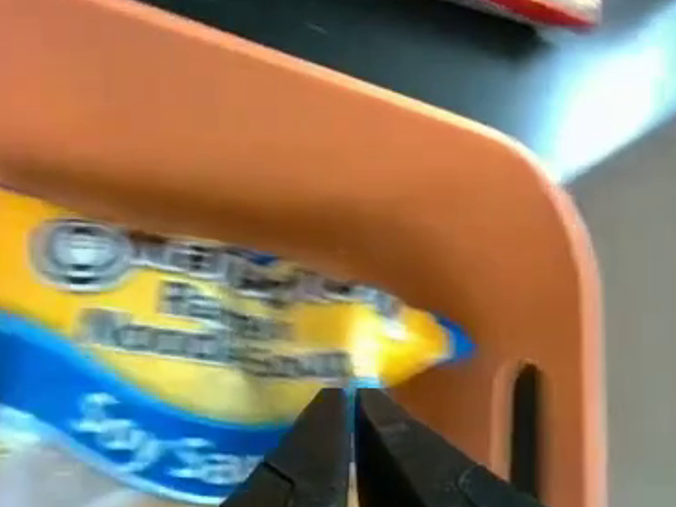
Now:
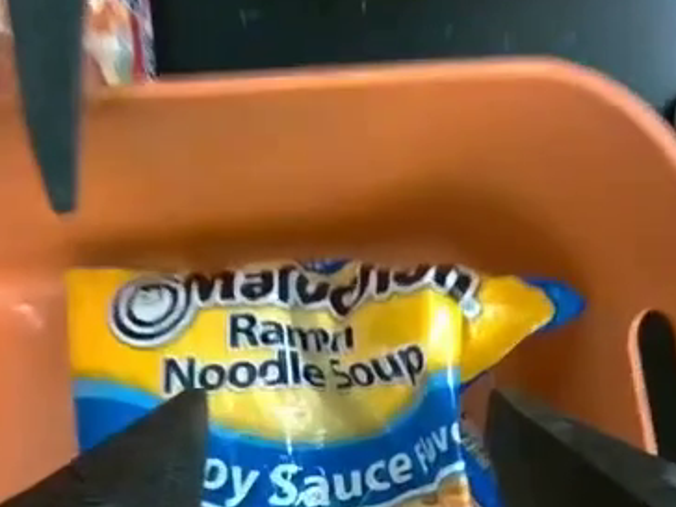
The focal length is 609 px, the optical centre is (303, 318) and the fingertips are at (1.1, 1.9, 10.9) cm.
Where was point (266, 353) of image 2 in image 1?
[195, 326]
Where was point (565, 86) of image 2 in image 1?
[512, 158]
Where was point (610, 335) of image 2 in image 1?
[492, 378]
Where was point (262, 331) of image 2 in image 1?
[193, 304]
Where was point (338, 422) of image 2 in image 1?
[256, 407]
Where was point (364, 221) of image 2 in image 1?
[302, 226]
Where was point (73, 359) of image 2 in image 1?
out of view
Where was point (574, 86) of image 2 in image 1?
[519, 161]
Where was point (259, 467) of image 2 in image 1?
[167, 436]
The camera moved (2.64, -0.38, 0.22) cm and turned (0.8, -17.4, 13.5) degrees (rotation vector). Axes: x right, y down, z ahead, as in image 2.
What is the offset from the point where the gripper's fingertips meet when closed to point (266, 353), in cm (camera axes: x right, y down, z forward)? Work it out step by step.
In image 1: (195, 326)
Lens distortion: small
Corrected for the turn = (195, 326) rotated by (-0.8, 17.4, -13.5) degrees = (386, 337)
Shift in x = 386 - 266 = 120 px
Pixels from centre = 386 - 303 = 83 px
Depth = (focal length * move right - pixels from centre * move ahead) / shift = (609 * 2.64 - 83 * 0.22) / 120 = (1607.76 - 18.26) / 120 = 1589.5 / 120 = 13.2 cm
Right of the camera = (x - centre x) * depth / focal length = (266 - 303) * 13.2 / 609 = -0.8 cm
Down from the camera = (y - centre y) * depth / focal length = (353 - 318) * 13.2 / 609 = 0.8 cm
From the fingertips = (right, down, depth) - fingertips = (-0.8, 0.8, 13.2) - (1.1, 1.9, 10.9) = (-1.9, -1.1, 2.3) cm
Is that point where the fingertips would close? no
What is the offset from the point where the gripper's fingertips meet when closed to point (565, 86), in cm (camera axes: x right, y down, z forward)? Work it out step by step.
In image 1: (512, 158)
Lens distortion: small
Corrected for the turn = (512, 158) rotated by (-0.8, 17.4, -13.5) degrees = (694, 67)
Shift in x = 694 - 565 = 129 px
Pixels from centre = 694 - 303 = 391 px
Depth = (focal length * move right - pixels from centre * move ahead) / shift = (609 * 2.64 - 391 * 0.22) / 129 = (1607.76 - 86.02) / 129 = 1521.74 / 129 = 11.8 cm
Right of the camera = (x - centre x) * depth / focal length = (565 - 303) * 11.8 / 609 = 5.1 cm
Down from the camera = (y - centre y) * depth / focal length = (86 - 318) * 11.8 / 609 = -4.5 cm
From the fingertips = (right, down, depth) - fingertips = (5.1, -4.5, 11.8) - (1.1, 1.9, 10.9) = (4.0, -6.4, 0.9) cm
Is that point where the fingertips would close? no
